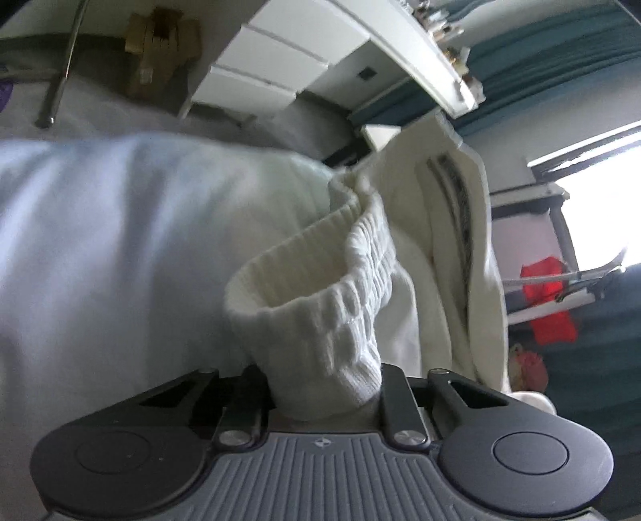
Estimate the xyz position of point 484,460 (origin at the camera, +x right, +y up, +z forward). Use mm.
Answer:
(34, -39, 48)

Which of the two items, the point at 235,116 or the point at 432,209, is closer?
the point at 432,209

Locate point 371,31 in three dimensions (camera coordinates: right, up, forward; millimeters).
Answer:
(142, 754, 685)

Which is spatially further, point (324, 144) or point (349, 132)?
point (349, 132)

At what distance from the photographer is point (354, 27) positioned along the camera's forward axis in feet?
2.151

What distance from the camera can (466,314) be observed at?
0.905 ft

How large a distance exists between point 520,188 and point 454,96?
56.3cm

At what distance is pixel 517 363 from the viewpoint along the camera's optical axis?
113.9cm

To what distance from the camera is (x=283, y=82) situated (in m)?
0.843

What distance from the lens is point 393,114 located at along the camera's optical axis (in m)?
1.531

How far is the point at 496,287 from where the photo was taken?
0.265m

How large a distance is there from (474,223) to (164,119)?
100.8 centimetres

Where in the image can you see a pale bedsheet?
(99, 239)

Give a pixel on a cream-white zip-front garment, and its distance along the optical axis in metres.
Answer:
[445,256], 0.275 metres

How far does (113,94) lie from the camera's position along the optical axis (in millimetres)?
671

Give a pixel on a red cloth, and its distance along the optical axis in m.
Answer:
(555, 327), 0.932 m

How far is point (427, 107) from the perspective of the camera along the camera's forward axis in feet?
4.525

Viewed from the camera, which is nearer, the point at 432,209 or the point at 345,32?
the point at 432,209

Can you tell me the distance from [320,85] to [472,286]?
5.040 ft

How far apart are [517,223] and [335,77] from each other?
4.074ft
